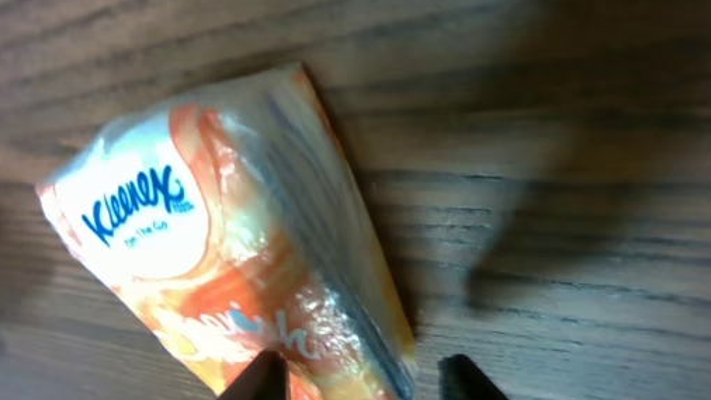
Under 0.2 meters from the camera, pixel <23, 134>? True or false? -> true
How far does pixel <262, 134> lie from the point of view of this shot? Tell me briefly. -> Roughly 0.07 meters.
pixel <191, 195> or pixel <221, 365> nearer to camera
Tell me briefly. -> Pixel <191, 195>, it seems.
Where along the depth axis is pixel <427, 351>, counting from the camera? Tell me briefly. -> The depth is 0.11 meters.
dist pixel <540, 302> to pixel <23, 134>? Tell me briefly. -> Approximately 0.14 meters.
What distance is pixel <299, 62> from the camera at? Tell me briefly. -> Close to 0.08 meters.
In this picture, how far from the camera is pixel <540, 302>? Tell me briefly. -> 0.09 meters from the camera.
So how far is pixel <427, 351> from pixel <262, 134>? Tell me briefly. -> Looks like 0.07 meters.
